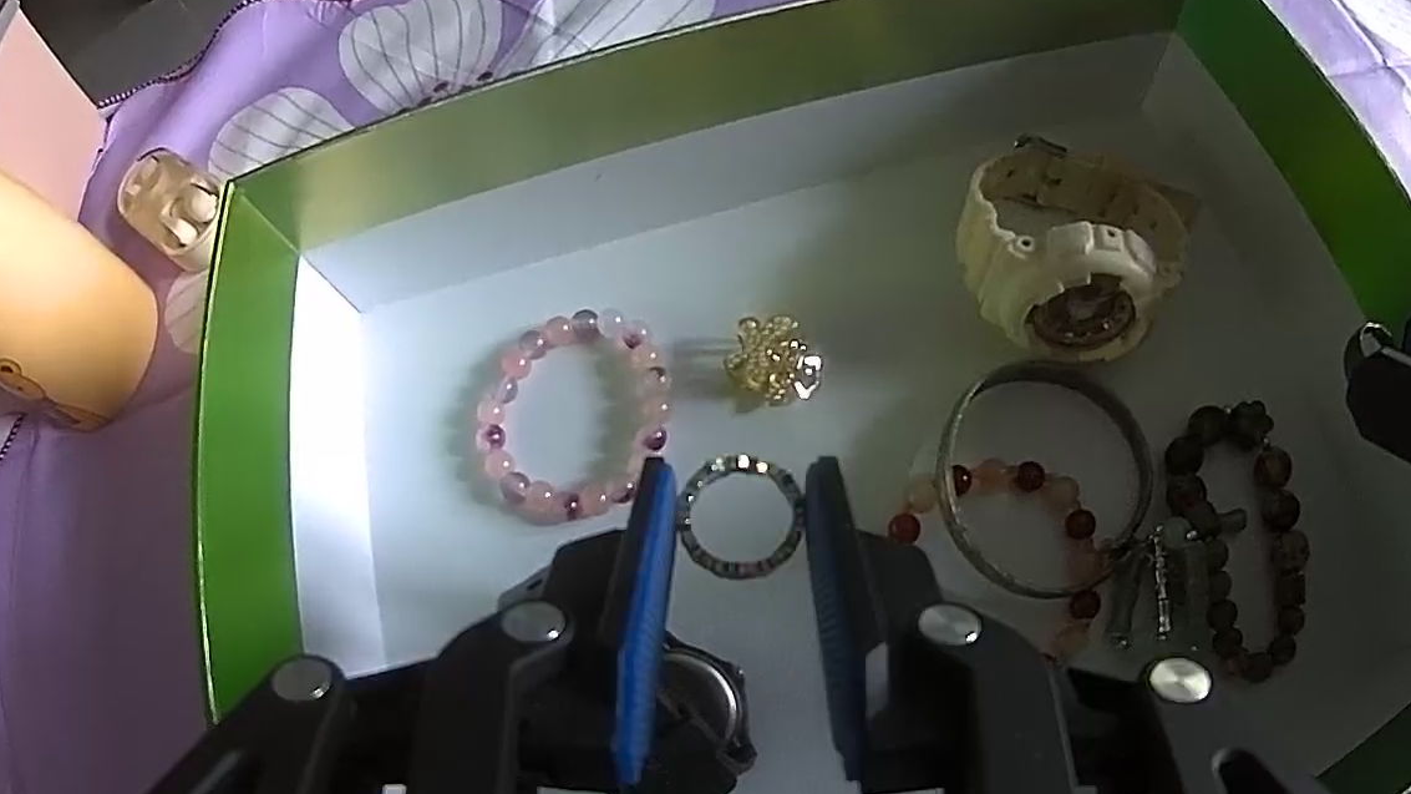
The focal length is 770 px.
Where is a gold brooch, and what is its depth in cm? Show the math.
Pixel: (775, 362)
Edges: (722, 360), (822, 360)
Size in the image = 822 - 722 = 100 px
Real size: about 2.6 cm
Distance from the camera = focal length * real size / size in the image = 770 * 2.6 / 100 = 20.0 cm
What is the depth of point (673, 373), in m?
0.205
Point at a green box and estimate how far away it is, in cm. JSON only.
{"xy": [239, 443], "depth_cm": 14.2}
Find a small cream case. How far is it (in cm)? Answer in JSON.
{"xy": [171, 212], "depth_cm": 24.0}
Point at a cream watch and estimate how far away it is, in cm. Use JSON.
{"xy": [1067, 268], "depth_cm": 16.7}
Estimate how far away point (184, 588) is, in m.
0.183
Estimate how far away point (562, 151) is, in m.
0.189
